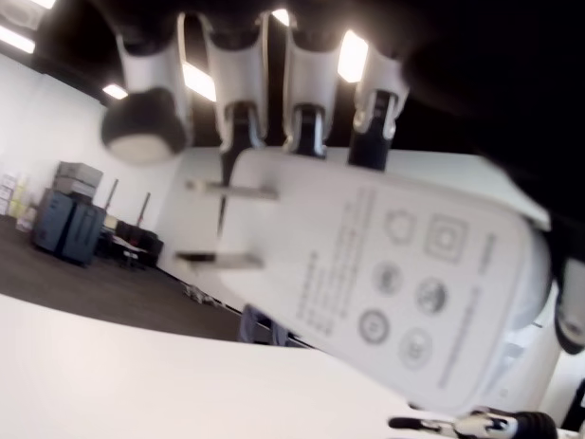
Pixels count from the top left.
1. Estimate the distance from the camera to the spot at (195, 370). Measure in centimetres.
48.7 cm
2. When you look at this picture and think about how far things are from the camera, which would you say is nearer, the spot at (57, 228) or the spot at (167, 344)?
the spot at (167, 344)
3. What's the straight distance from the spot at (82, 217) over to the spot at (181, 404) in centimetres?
404.0 cm
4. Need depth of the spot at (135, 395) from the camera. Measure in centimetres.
32.5 cm
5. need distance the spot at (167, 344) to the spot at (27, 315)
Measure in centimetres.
22.6 cm
